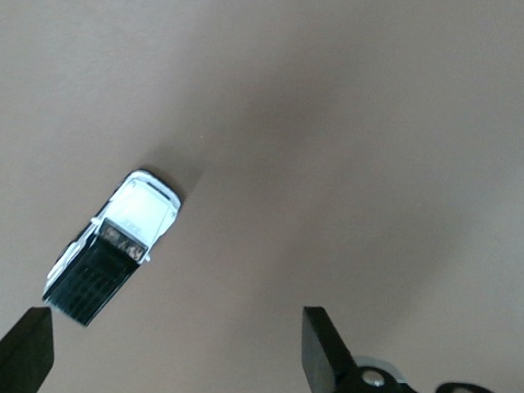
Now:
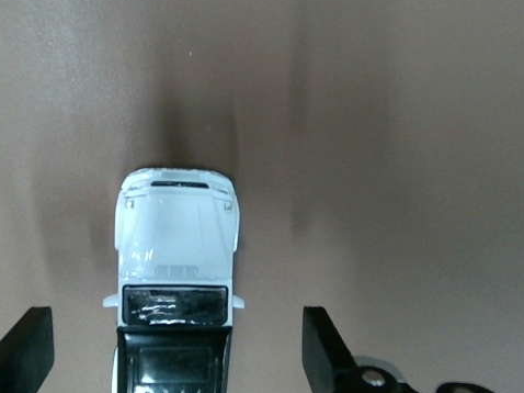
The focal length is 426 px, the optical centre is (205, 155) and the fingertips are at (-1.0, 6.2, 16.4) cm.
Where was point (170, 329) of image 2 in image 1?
[113, 248]
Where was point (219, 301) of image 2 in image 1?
[141, 251]
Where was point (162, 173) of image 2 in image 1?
[154, 181]
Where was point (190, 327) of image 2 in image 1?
[122, 253]
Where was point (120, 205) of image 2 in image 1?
[127, 181]
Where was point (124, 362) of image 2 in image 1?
[85, 250]
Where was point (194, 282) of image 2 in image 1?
[135, 236]
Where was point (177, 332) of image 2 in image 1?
[115, 251]
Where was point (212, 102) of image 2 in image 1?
[196, 163]
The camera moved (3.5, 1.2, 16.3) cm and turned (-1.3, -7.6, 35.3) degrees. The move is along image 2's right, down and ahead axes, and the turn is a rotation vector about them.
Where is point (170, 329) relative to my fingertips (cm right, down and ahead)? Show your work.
Match in image 1: (113, 248)
Lens distortion: small
With the camera's turn undone = (113, 248) rotated by (1.3, 7.6, -35.3) degrees = (234, 256)
Disparity in y = 256 - 329 = -73 px
Pixels from centre = 256 - 155 = 101 px
Depth = (focal length * move down - pixels from centre * move ahead) / disparity = (426 * 1.2 - 101 * 16.3) / (-73) = (511.2 - 1646.3) / (-73) = -1135.1 / (-73) = 15.5 cm
Right of the camera = (x - centre x) * depth / focal length = (170 - 205) * 15.5 / 426 = -1.3 cm
Down from the camera = (y - centre y) * depth / focal length = (329 - 155) * 15.5 / 426 = 6.3 cm
Offset = (right, down, depth) - fingertips = (-1.3, 6.3, 15.5) - (-1.0, 6.2, 16.4) = (-0.3, 0.1, -0.9) cm
Between the fingers? yes
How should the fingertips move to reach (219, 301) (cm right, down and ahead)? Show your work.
Match in image 1: (141, 251)
Lens distortion: small
With the camera's turn undone = (141, 251) rotated by (1.3, 7.6, -35.3) degrees = (258, 244)
Disparity in y = 244 - 301 = -57 px
Pixels from centre = 244 - 155 = 89 px
Depth = (focal length * move down - pixels from centre * move ahead) / disparity = (426 * 1.2 - 89 * 16.3) / (-57) = (511.2 - 1450.7) / (-57) = -939.5 / (-57) = 16.5 cm
Right of the camera = (x - centre x) * depth / focal length = (219 - 205) * 16.5 / 426 = 0.5 cm
Down from the camera = (y - centre y) * depth / focal length = (301 - 155) * 16.5 / 426 = 5.7 cm
Offset = (right, down, depth) - fingertips = (0.5, 5.7, 16.5) - (-1.0, 6.2, 16.4) = (1.5, -0.5, 0.1) cm
Between the fingers? yes
